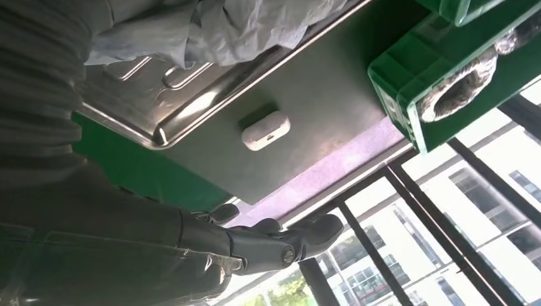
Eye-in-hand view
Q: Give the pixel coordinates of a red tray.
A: Not found
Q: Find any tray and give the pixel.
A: (192, 111)
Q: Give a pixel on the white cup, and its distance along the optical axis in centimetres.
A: Not in view
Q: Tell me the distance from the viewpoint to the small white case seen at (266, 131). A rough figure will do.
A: Approximately 46 centimeters
